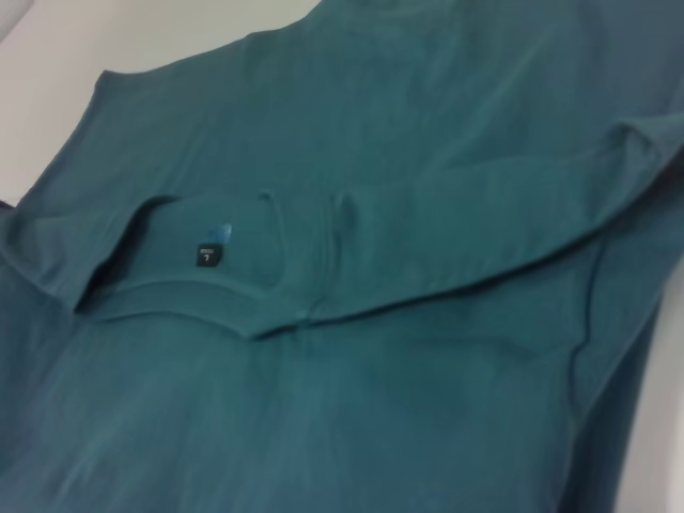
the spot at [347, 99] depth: 42 cm
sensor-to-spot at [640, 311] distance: 23 cm
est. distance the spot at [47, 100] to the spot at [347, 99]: 44 cm
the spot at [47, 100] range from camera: 71 cm
